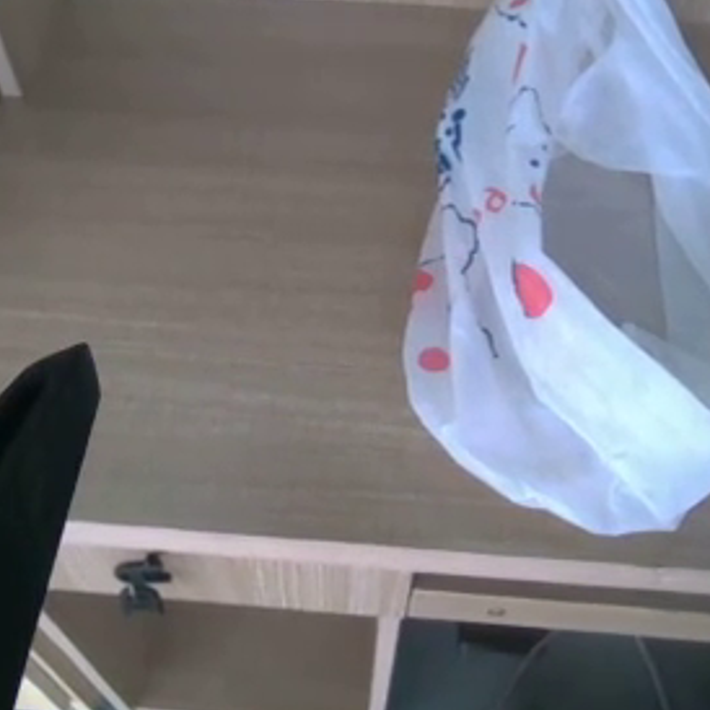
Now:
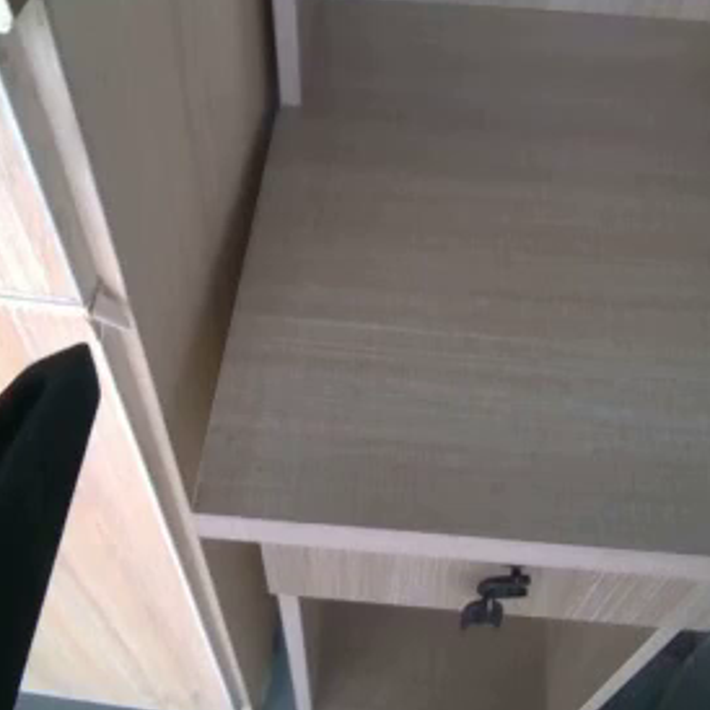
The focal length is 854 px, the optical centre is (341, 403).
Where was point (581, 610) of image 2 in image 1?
[266, 596]
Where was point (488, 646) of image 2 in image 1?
[319, 638]
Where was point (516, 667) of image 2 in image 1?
[346, 659]
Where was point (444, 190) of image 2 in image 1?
[143, 178]
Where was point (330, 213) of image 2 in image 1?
[22, 202]
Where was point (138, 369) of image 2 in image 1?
out of view
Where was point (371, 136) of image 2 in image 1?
[85, 125]
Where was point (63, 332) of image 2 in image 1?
out of view
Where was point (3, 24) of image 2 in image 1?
out of view
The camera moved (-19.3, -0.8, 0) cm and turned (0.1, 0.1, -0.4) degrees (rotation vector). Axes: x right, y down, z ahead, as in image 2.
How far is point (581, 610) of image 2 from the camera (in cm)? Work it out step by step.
Same point in image 1: (266, 596)
Lens distortion: small
Without the rotation = (266, 596) rotated by (-0.1, -0.1, 0.4) degrees = (263, 597)
Shift in x = 263 - 581 = -318 px
Pixels from centre = 263 - 341 = -78 px
Depth = (focal length * move right - pixels from centre * move ahead) / shift = (854 * (-19.3) - (-78) * 0) / (-318) = (-16482.2 - 0) / (-318) = -16482.2 / (-318) = 51.8 cm
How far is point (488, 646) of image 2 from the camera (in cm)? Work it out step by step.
Same point in image 1: (319, 638)
Lens distortion: small
Without the rotation = (319, 638) rotated by (-0.1, -0.1, 0.4) degrees = (316, 639)
Shift in x = 316 - 488 = -172 px
Pixels from centre = 316 - 341 = -25 px
Depth = (focal length * move right - pixels from centre * move ahead) / shift = (854 * (-19.3) - (-25) * 0) / (-172) = (-16482.2 - 0) / (-172) = -16482.2 / (-172) = 95.8 cm
